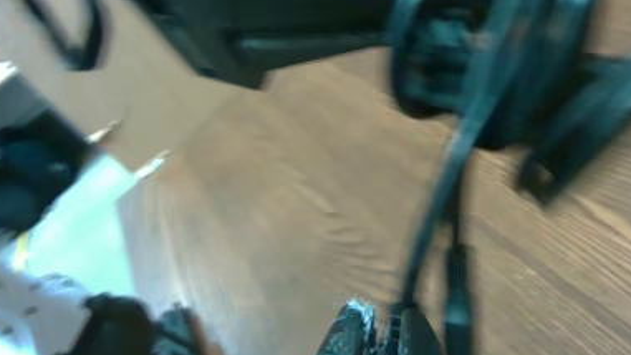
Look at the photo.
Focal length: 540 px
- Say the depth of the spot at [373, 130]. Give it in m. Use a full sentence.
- The range from the camera to the spot at [373, 130] is 0.706 meters.
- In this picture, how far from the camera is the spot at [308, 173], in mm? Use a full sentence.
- In this image, the depth of the spot at [308, 173] is roughly 724 millimeters.
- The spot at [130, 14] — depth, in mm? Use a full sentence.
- From the lens, the spot at [130, 14] is about 935 millimeters away.
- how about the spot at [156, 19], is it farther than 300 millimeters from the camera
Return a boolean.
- False
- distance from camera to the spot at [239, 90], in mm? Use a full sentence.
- The camera sees the spot at [239, 90] at a depth of 1042 millimeters.
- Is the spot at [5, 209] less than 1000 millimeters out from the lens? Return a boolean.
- False
